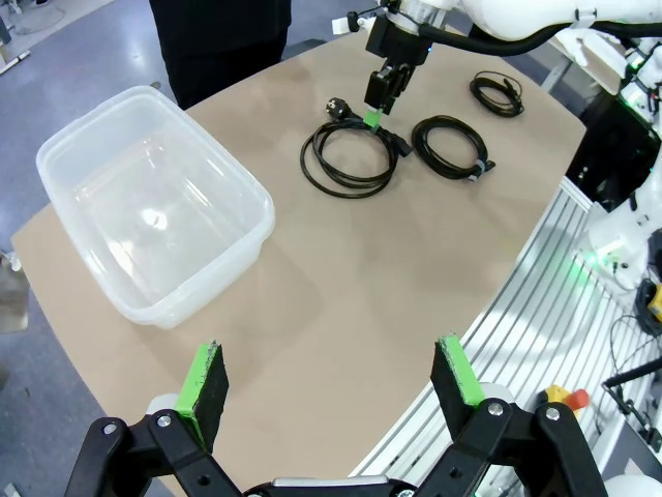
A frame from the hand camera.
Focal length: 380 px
**What distance separates the spot at pixel 246,260 from the camera? Answer in cm. Tell me briefly.**
About 44.7 centimeters.

**does the spot at pixel 441,238 sit closer to the lens than the spot at pixel 159,84 does**
Yes

**Is the spot at pixel 224,34 more in the foreground than the spot at pixel 317,257?**
No

**what depth is the spot at pixel 475,400 at
Answer in cm. Tell me briefly.**
Roughly 9.9 centimeters.

**camera to the spot at pixel 444,270 distance pls
Answer in cm. Tell me briefly.**
Somewhere near 54.5 centimeters.

**How far from the spot at pixel 441,238 is the spot at pixel 224,34? Answer in cm. Answer in a sentence.**
The distance is about 65.0 centimeters.

**how far the spot at pixel 317,257 from the spot at pixel 159,84
Answer in cm. Tell me briefly.**
Best guess: 192.3 centimeters.

